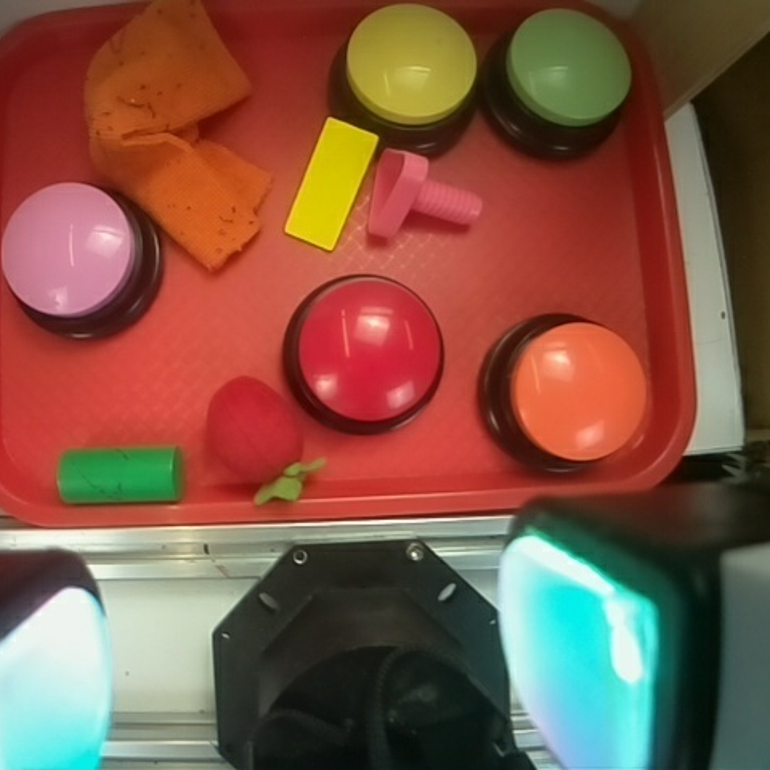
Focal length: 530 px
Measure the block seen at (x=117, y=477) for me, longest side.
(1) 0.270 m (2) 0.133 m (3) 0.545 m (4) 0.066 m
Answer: 4
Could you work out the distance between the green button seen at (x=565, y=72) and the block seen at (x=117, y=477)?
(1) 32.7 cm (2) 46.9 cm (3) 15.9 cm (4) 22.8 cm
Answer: 1
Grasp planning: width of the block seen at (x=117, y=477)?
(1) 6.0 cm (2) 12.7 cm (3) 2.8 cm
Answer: 3
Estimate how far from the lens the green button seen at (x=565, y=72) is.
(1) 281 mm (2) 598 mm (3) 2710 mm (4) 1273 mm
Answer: 1
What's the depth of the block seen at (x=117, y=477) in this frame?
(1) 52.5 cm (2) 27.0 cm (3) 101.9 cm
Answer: 2
